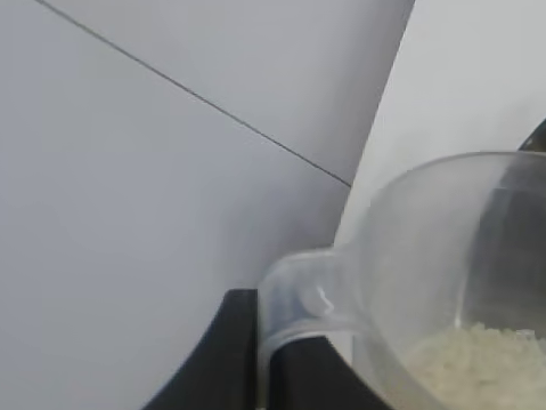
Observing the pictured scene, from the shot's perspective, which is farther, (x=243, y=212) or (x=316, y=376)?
(x=243, y=212)

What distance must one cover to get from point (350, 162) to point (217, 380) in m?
0.511

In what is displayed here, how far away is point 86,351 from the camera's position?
0.484 metres

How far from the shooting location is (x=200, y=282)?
51.2cm

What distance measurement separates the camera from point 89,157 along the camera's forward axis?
47.9cm

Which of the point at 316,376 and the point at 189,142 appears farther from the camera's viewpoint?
the point at 189,142

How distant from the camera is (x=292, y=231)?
0.557 m

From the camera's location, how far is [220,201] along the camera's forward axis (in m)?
0.521

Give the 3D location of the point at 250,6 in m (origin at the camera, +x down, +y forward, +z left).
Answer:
(-0.179, 0.529, 0.021)

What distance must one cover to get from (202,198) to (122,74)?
0.123 meters

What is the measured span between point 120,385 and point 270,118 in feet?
0.869

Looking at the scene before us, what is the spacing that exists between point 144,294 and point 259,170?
149mm

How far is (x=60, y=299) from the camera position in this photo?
47.6 centimetres

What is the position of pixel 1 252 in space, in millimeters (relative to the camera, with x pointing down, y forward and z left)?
(37, 458, 210)

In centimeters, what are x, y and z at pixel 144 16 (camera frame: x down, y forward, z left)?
(-15.7, 49.0, 10.8)

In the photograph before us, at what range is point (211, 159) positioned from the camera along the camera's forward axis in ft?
1.696

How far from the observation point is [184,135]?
0.507 metres

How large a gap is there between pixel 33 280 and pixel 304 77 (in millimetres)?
297

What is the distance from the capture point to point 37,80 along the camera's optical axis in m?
0.459

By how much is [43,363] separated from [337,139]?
32.7 cm
